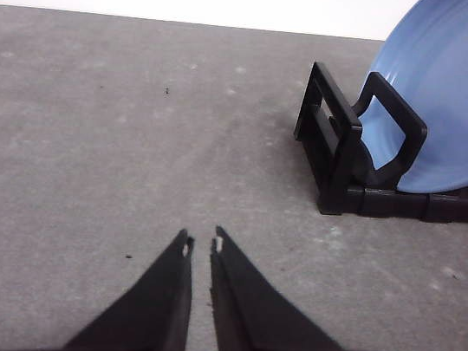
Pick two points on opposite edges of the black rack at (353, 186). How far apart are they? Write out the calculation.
Real size ~ 11.3 cm
Edge pixels: (378, 215), (387, 82)
Size in the image = sqrt((387 - 378)**2 + (215 - 82)**2) = 133 px
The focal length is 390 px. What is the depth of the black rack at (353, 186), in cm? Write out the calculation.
Distance = focal length * real size / size in the image = 390 * 11.3 / 133 = 33.1 cm
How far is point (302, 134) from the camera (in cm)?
39.8
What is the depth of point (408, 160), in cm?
29.3
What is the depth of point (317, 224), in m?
0.299
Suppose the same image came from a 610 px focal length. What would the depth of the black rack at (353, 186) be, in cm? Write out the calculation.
Distance = focal length * real size / size in the image = 610 * 11.3 / 133 = 51.8 cm
